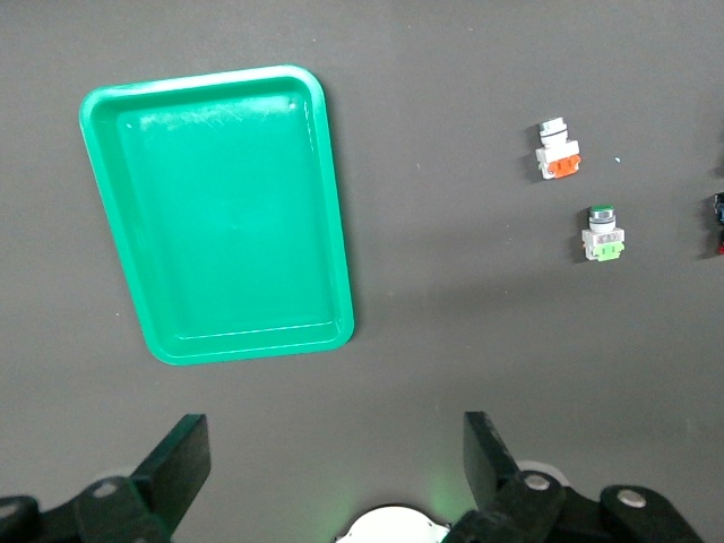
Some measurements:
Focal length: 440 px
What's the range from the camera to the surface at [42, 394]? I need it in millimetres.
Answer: 606 mm
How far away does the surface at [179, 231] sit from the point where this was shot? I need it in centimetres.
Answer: 53 cm
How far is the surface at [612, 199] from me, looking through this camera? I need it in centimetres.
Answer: 53 cm
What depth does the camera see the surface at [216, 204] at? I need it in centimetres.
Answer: 52 cm
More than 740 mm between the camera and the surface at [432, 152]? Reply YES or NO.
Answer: NO
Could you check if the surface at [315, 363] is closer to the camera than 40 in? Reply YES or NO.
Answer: YES
